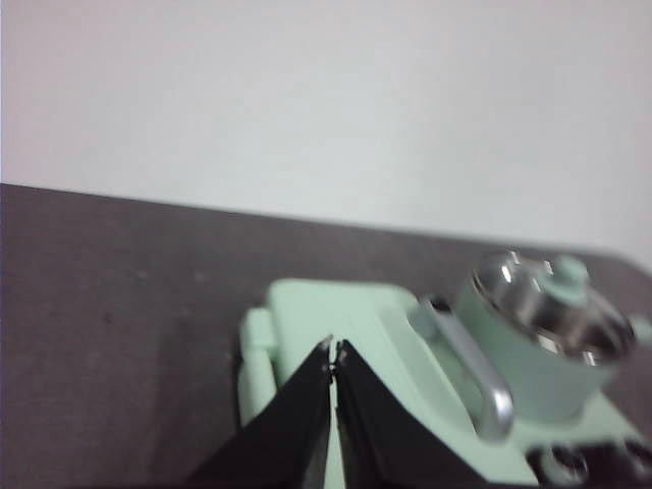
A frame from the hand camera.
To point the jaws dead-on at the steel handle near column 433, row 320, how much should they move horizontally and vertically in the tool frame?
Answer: 8.8 centimeters right; 13.7 centimeters down
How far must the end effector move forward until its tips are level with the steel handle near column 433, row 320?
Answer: 25.9 centimeters
